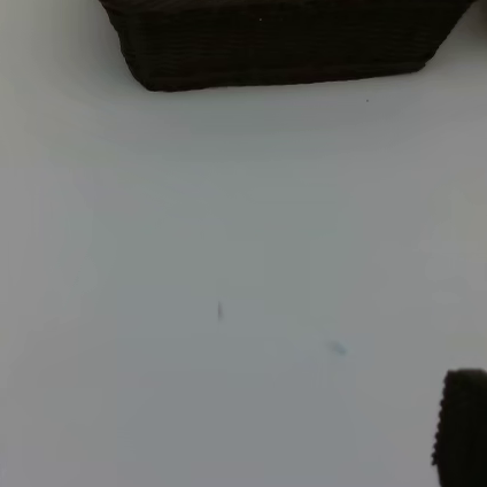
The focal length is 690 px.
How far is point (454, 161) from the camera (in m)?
0.517
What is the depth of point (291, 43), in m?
0.502
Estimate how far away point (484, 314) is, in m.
0.442
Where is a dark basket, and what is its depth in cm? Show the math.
Pixel: (303, 26)
Endpoints: (110, 18), (458, 18)
Apparent size = 458 - 110 = 348 px
Real size ≈ 24.9 cm
Depth = focal length · real size / apparent size = 690 · 24.9 / 348 = 49.4 cm
